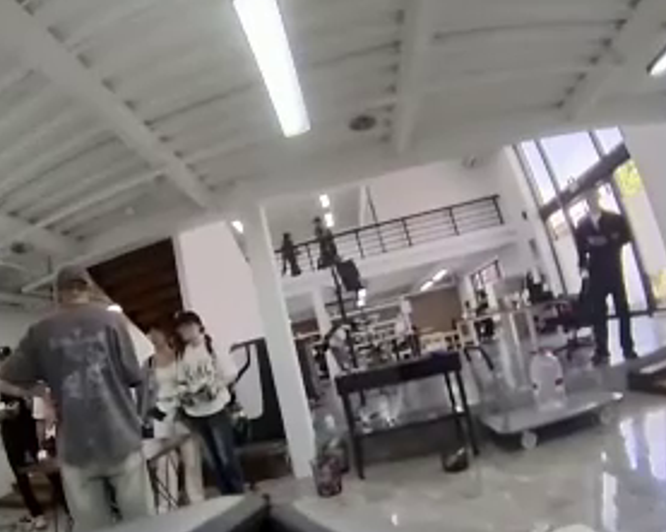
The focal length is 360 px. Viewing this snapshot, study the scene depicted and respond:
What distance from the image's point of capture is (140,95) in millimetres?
2066

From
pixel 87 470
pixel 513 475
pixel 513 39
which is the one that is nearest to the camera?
pixel 87 470

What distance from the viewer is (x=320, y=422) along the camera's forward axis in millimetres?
3327

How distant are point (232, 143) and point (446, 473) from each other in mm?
3022

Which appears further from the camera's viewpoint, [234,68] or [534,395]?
[534,395]

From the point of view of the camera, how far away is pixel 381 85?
2731mm

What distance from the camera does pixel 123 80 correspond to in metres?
1.898

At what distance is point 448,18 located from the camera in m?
2.178

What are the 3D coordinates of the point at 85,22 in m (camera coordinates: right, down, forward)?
(-1.182, -1.297, 1.429)

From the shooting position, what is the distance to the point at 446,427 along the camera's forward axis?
10.530 feet

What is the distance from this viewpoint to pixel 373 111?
119.88 inches

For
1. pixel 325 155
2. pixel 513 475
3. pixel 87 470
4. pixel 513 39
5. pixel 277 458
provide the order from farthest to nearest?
1. pixel 325 155
2. pixel 277 458
3. pixel 513 39
4. pixel 513 475
5. pixel 87 470

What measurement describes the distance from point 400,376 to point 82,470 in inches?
89.89

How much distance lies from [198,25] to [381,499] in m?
3.155

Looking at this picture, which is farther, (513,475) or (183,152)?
(183,152)

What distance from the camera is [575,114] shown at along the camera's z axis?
11.395 ft

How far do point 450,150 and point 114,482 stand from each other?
3.735m

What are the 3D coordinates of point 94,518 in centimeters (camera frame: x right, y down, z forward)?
(-98.8, 106.8, 109.4)

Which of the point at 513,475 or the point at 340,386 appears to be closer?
the point at 513,475

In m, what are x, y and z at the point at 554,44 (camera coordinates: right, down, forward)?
(1.780, -1.762, 2.558)

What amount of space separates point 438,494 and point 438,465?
1.743 ft

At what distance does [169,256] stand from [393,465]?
3.438 m

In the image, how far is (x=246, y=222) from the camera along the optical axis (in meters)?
3.463
